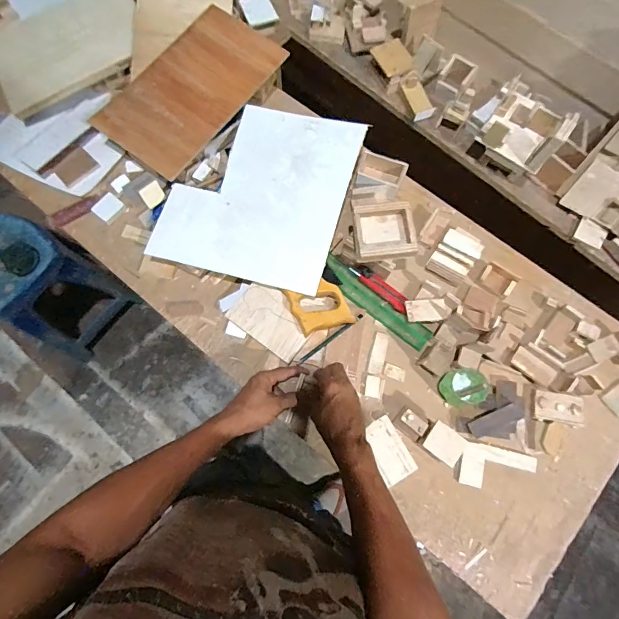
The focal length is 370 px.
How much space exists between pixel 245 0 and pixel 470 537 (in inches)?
44.15

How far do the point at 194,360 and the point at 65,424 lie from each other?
497 mm

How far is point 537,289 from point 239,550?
0.667 meters

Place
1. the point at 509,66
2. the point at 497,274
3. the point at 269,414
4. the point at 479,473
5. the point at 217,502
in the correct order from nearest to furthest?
the point at 217,502 → the point at 269,414 → the point at 479,473 → the point at 497,274 → the point at 509,66

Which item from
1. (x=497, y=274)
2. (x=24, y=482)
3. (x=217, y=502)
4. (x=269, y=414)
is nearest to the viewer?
(x=217, y=502)

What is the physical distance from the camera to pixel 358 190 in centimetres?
71.1

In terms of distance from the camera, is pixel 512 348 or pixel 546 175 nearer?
pixel 512 348

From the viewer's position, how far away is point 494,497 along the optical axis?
605 millimetres

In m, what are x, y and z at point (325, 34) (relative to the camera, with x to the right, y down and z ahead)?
(0.034, -0.596, 0.803)

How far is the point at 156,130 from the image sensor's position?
0.675 m

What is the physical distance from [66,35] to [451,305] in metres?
0.914

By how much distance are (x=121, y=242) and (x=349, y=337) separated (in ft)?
1.533

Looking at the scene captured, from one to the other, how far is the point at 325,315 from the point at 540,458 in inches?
17.05

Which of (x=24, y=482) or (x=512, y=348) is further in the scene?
(x=24, y=482)

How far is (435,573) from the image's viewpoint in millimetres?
1288

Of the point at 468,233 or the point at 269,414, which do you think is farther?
the point at 468,233

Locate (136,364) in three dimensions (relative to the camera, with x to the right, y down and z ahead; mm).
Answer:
(-649, 208, 1390)

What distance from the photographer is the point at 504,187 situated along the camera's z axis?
0.748 meters

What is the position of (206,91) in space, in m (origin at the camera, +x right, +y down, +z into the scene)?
(-0.205, -0.433, 0.737)

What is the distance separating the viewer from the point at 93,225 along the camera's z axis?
706mm

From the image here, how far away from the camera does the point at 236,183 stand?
684 millimetres

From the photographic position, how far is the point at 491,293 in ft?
2.239

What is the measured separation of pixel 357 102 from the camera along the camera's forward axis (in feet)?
3.139
